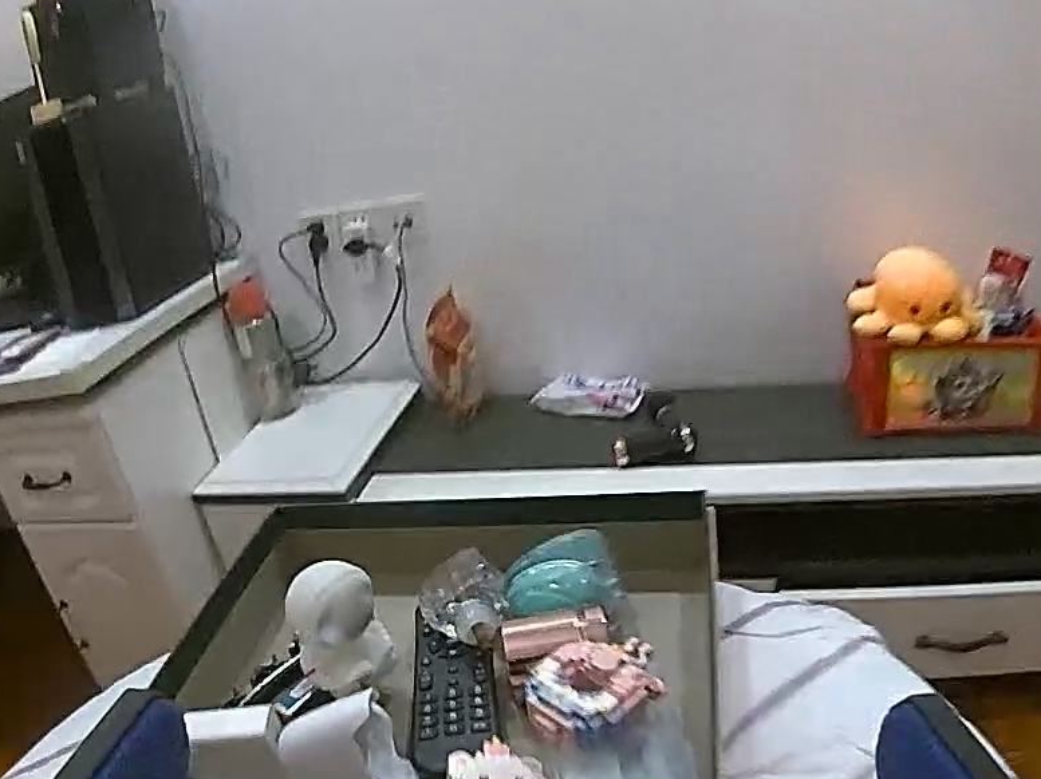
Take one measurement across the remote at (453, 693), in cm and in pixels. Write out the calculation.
Physical span ~ 4.4 cm
Opposite edges: (414, 692), (498, 695)
Span in pixels = sqrt((498 - 414)**2 + (695 - 692)**2) = 84 px
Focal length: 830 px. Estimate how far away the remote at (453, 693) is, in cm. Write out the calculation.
Distance = focal length * physical span / span in pixels = 830 * 4.4 / 84 = 43.5 cm
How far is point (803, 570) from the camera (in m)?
1.14
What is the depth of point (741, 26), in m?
1.16
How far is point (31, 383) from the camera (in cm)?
107.9
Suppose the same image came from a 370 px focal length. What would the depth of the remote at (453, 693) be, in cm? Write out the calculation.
Distance = focal length * physical span / span in pixels = 370 * 4.4 / 84 = 19.4 cm
